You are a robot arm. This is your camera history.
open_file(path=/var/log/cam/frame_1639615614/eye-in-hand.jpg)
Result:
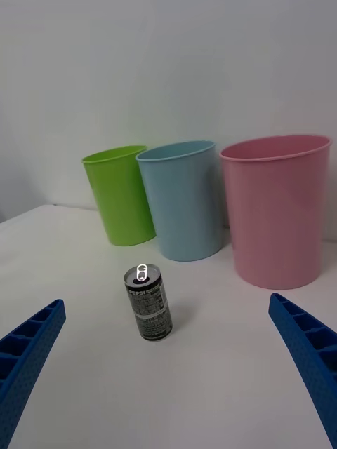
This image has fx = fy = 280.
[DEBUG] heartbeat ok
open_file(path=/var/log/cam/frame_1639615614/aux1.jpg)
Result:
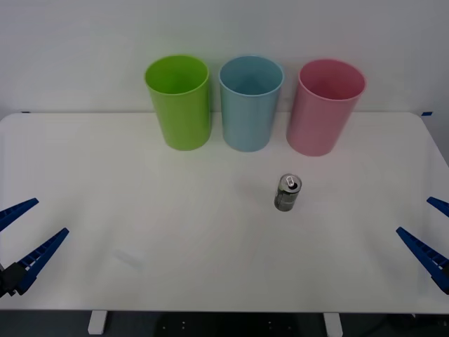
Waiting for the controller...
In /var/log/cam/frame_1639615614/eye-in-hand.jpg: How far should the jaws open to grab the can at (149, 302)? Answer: about 5.0 cm
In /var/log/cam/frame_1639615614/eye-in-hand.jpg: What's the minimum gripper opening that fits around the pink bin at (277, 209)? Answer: about 14.3 cm
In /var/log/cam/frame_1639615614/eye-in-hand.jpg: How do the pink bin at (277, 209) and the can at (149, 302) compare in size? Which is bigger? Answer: the pink bin
